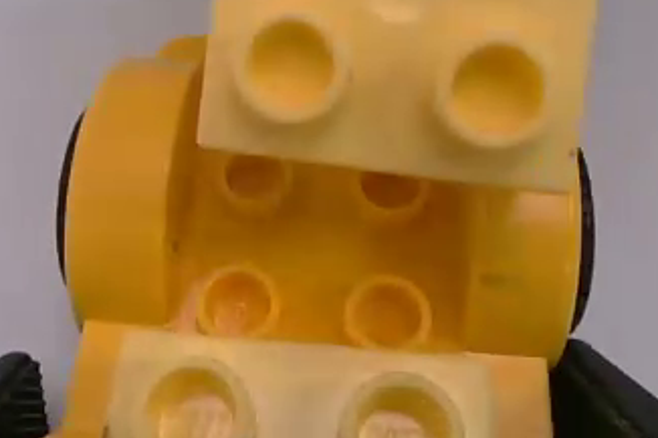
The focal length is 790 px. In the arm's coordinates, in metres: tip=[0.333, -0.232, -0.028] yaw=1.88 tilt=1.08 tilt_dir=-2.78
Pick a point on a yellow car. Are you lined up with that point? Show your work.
Yellow car: at (118, 208)
Where the gripper would land if lowered vertically: (289, 392)
Error right in the image ≈ -0.015 m
Error up in the image ≈ 0.011 m
Image right, in the arm's axes = (cos(yaw), sin(yaw)) = (cos(1.88), sin(1.88)) = (-0.304, 0.953)
Image up, in the arm's axes = (-sin(yaw), cos(yaw)) = (-0.953, -0.304)
Move = error right · image right + error up · image up = -0.015 · (-0.304, 0.953) + 0.011 · (-0.953, -0.304) = (-0.006, -0.018) m
Target = tip + move = (0.333, -0.232) + (-0.006, -0.018) = (0.327, -0.250) m
Distance to move = √((-0.006)² + (-0.018)²) = 0.019 m
Lined up (within 0.02 m)? 0.019 < 0.02, so yes
